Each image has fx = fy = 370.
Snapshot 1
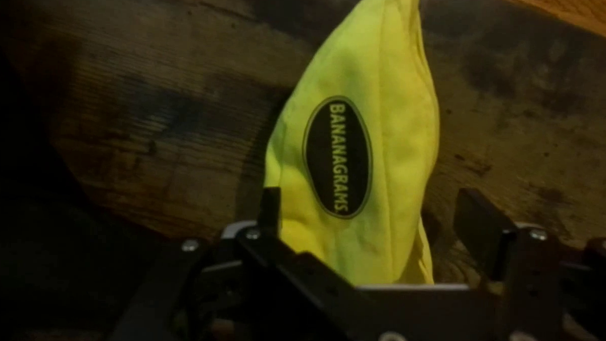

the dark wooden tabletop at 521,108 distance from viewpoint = 21 cm
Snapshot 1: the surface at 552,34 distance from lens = 20 cm
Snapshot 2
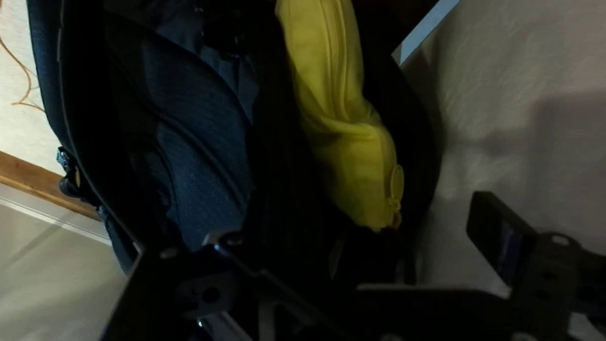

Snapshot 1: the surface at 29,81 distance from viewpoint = 19 cm
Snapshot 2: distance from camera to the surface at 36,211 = 279 cm
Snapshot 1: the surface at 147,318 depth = 8 cm
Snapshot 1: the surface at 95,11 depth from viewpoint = 19 cm
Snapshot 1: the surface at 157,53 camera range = 19 cm
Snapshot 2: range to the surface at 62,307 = 263 cm
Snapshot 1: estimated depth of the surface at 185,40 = 19 cm
